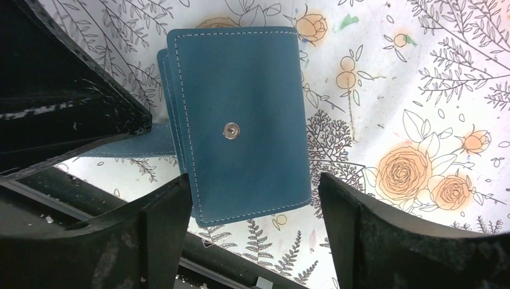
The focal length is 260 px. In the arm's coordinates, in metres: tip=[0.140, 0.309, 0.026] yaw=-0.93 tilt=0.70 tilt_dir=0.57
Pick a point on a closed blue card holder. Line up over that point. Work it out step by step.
Closed blue card holder: pixel (240, 121)
Where the gripper would land: (256, 179)
Error right in the image ≈ -0.008 m
Error up in the image ≈ 0.034 m
Image right, in the arm's axes = (cos(yaw), sin(yaw)) = (cos(-0.93), sin(-0.93)) = (0.598, -0.802)
Image up, in the arm's axes = (-sin(yaw), cos(yaw)) = (0.802, 0.598)
Move = error right × image right + error up × image up = -0.008 × (0.598, -0.802) + 0.034 × (0.802, 0.598) = (0.022, 0.027) m
New position = tip + move = (0.140, 0.309) + (0.022, 0.027) = (0.162, 0.336) m
Distance to move = √(0.022² + 0.027²) = 0.035 m
Already lined up (within 0.02 m)? 0.035 ≥ 0.02, so no
